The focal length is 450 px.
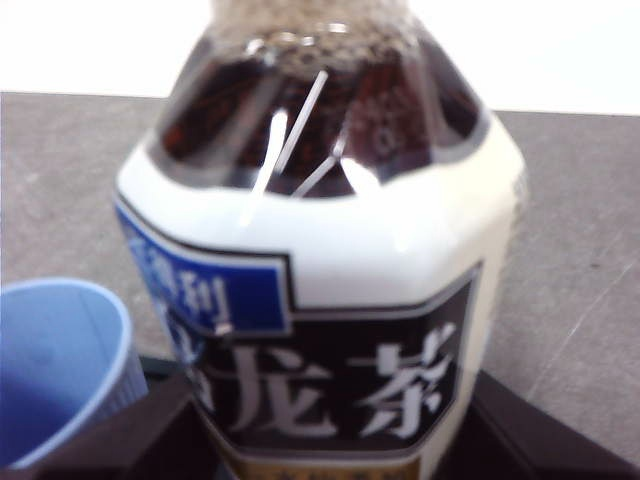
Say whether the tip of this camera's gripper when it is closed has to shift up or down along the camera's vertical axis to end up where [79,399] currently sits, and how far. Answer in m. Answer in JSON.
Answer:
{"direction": "down", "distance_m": 0.037}

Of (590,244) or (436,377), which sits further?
(590,244)

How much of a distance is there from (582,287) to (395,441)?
0.990 feet

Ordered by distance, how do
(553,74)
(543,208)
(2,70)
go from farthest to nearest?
(2,70), (553,74), (543,208)

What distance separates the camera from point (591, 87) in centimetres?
51.6

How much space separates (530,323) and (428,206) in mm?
265

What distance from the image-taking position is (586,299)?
307 mm

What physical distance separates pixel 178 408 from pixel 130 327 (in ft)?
0.264

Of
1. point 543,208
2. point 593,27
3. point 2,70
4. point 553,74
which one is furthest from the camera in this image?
point 2,70

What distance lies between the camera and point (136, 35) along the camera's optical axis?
558mm

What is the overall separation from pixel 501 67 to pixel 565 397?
0.396 meters

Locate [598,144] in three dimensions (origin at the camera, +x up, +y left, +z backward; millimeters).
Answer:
(102, -294, -492)

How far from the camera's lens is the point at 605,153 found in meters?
0.474

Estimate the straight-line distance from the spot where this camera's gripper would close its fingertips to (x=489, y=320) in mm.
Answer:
176

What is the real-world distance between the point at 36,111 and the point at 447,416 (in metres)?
0.726

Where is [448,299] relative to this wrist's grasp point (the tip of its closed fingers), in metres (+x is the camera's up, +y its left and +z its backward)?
(0.000, -0.057, -0.093)

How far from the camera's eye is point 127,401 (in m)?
0.149

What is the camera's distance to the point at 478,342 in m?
0.244

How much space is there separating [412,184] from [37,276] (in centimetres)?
37.3

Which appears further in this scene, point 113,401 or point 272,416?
point 113,401

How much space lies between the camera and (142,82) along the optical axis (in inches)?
23.41

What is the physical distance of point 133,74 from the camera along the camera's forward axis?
1.933 ft

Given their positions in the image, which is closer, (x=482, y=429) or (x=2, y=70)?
(x=482, y=429)

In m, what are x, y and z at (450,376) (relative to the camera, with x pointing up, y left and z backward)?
(-0.028, -0.025, -0.092)

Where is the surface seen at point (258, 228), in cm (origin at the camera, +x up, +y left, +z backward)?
(0.1, 0.7, -4.8)

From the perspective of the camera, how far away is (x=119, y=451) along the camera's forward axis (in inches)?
2.78

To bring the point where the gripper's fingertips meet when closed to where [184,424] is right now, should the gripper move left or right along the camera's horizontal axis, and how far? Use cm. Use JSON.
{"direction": "left", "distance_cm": 2.7}
